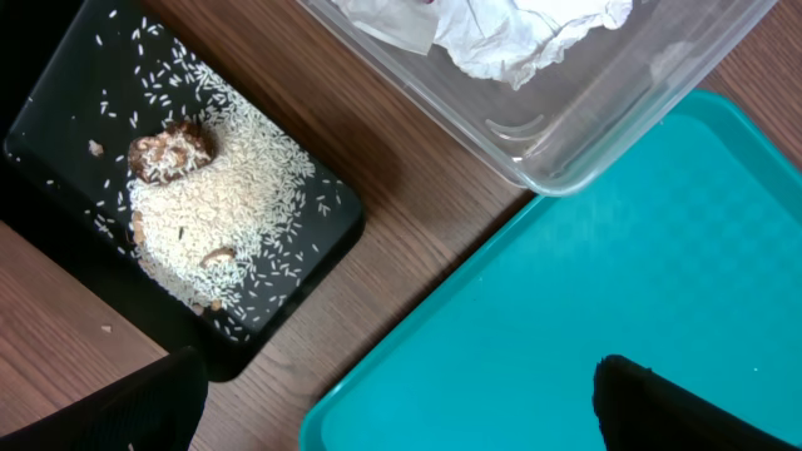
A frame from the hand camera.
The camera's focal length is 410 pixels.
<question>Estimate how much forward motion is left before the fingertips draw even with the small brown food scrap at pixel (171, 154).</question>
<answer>20.6 centimeters</answer>
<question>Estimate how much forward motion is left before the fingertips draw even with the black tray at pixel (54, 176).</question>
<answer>23.4 centimeters</answer>
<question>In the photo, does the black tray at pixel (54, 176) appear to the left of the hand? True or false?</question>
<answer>true</answer>
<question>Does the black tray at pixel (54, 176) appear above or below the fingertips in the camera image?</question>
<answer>above</answer>
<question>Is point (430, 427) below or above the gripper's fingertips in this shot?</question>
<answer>below</answer>
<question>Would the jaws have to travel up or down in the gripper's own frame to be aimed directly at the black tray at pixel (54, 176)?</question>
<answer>down</answer>
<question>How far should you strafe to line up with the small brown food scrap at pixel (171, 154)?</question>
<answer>16.1 centimeters to the left</answer>
